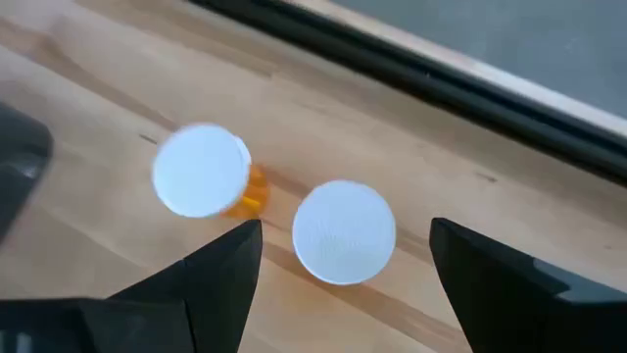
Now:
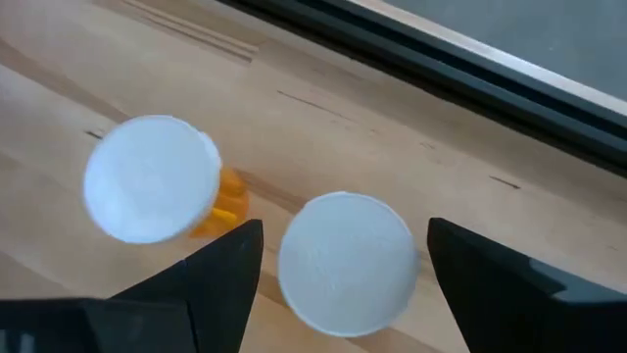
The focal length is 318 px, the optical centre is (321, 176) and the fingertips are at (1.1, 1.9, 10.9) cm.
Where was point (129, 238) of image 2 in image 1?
[184, 213]
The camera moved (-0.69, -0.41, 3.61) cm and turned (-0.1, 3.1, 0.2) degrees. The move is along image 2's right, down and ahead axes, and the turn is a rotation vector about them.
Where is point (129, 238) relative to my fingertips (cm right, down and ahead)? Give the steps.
Match in image 1: (184, 213)
Lens distortion: small
Corrected for the turn = (184, 213) rotated by (0.1, -3.1, -0.2) degrees = (163, 214)
Shift in x = 163 - 129 = 34 px
Pixels from centre = 163 - 321 = -158 px
Depth = (focal length * move right - pixels from centre * move ahead) / shift = (318 * (-0.69) - (-158) * 3.61) / 34 = (-219.42 - (-570.38)) / 34 = 350.96 / 34 = 10.3 cm
Right of the camera = (x - centre x) * depth / focal length = (129 - 321) * 10.3 / 318 = -6.2 cm
Down from the camera = (y - centre y) * depth / focal length = (238 - 176) * 10.3 / 318 = 2.0 cm
Offset = (right, down, depth) - fingertips = (-6.2, 2.0, 10.3) - (1.1, 1.9, 10.9) = (-7.3, 0.1, -0.6) cm
Is that point where the fingertips would close? no
